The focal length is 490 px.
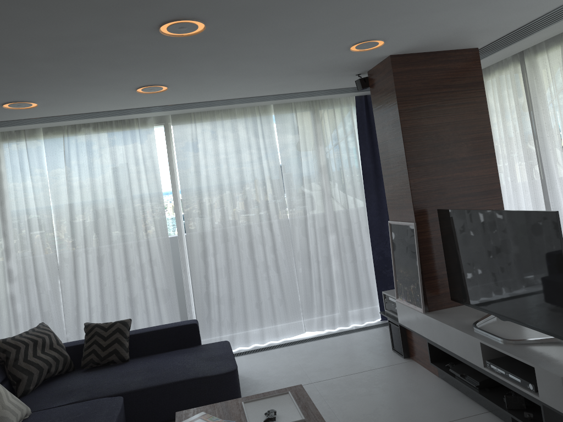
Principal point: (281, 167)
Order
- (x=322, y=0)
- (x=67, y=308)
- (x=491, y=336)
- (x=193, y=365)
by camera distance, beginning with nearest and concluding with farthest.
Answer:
(x=322, y=0), (x=491, y=336), (x=193, y=365), (x=67, y=308)

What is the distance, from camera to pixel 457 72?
398 centimetres

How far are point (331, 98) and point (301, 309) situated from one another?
236cm

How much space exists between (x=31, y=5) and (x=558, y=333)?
3112 millimetres

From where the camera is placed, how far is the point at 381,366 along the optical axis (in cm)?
413

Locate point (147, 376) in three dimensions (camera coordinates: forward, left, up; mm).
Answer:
(3747, 1033, -1609)

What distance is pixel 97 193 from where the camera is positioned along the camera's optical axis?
500 centimetres

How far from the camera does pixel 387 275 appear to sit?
547 centimetres

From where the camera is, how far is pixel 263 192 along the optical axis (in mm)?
5279

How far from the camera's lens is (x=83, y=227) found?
4954 mm

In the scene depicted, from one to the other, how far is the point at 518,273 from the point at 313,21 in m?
1.94

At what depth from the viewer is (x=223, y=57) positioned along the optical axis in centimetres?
333

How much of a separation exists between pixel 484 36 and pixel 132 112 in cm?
320

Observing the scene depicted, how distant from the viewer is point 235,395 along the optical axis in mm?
3695

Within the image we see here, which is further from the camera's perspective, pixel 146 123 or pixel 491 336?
pixel 146 123

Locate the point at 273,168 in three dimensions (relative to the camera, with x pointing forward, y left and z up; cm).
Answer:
(536, 9, -1)

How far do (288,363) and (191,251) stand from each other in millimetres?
1501

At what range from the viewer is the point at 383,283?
5.48 meters

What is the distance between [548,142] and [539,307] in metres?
2.08

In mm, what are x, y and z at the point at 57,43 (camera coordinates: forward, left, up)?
(2636, 1216, 673)

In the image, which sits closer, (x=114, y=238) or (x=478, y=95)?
(x=478, y=95)

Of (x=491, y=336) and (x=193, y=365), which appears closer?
(x=491, y=336)

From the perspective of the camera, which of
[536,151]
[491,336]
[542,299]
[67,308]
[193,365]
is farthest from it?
[67,308]
